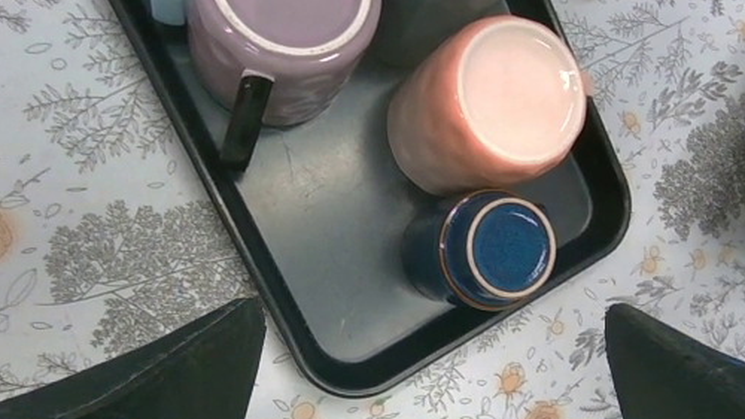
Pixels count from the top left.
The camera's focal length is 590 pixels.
1. On screen, relative to the pink mug at (x=490, y=111), is the small dark blue mug at (x=477, y=252) up or down?
Down
2. Would the pink mug at (x=490, y=111) have to shift to the right or to the left to be centred horizontally in the shot?
Left
3. What lateral direction should the gripper take to retreat from the small dark blue mug at (x=477, y=252)?
Left
